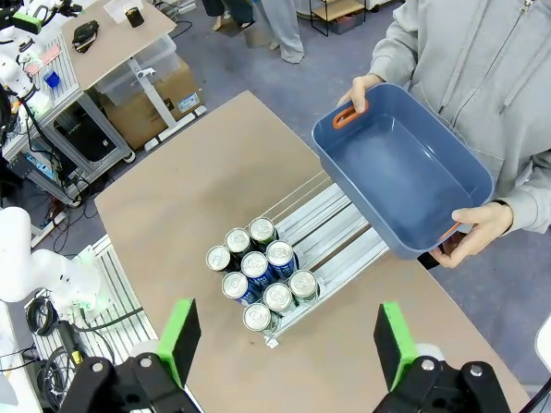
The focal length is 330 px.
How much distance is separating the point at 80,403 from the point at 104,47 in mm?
1982

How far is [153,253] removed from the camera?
2.706 feet

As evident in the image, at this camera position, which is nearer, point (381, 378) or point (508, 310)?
point (381, 378)

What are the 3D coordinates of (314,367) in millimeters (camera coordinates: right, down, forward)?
(83, 344, 652)

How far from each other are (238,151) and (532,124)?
2.364 ft

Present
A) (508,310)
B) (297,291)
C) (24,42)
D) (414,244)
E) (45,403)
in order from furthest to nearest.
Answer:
(24,42) → (508,310) → (45,403) → (297,291) → (414,244)

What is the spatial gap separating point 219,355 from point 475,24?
806mm

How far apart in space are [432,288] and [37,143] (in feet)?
7.76

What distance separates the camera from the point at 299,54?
2.19m

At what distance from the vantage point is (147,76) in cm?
165.1

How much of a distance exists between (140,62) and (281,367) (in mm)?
1742

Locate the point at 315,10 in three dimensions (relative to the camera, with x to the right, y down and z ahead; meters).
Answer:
(0.295, -1.476, 2.193)

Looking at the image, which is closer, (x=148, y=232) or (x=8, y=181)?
(x=148, y=232)

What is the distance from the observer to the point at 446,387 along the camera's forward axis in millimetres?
81

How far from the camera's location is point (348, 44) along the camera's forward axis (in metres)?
2.24

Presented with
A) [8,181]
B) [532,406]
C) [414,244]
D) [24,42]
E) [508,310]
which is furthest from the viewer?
[8,181]

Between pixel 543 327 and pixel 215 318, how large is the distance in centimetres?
81.0

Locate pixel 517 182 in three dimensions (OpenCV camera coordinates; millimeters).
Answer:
(477, -51, 535)

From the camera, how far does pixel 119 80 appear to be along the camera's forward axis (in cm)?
170.3

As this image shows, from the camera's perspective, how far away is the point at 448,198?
0.54 metres

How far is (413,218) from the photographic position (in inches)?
21.28

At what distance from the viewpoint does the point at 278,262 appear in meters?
0.62

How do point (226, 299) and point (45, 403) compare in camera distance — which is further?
point (45, 403)
